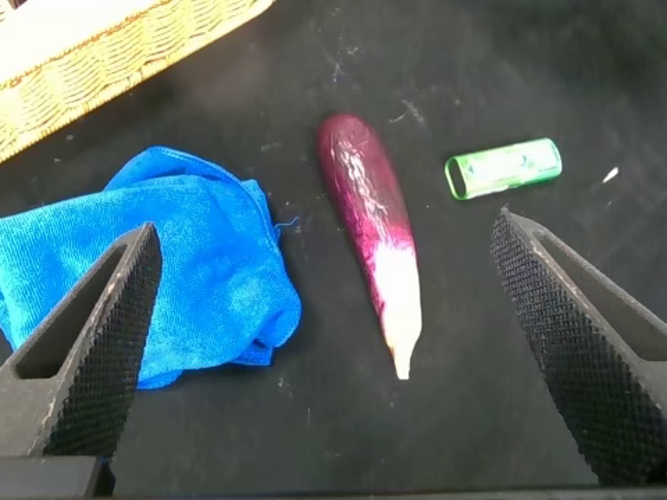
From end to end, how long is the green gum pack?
9 centimetres
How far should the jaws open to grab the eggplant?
3 centimetres
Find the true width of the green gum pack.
3 centimetres
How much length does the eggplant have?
15 centimetres
